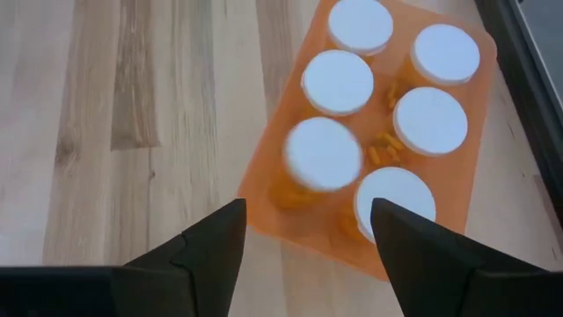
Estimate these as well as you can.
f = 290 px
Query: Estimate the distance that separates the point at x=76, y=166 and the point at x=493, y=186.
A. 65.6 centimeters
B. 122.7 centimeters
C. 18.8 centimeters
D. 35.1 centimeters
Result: D
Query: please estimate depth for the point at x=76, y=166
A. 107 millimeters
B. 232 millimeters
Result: B
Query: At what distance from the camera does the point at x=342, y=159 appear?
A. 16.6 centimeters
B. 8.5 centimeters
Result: A
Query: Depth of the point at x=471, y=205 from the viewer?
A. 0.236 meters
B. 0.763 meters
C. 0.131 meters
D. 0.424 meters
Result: A
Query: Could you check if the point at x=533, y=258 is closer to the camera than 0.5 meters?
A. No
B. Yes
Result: B
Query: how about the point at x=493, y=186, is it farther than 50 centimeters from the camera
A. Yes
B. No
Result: B
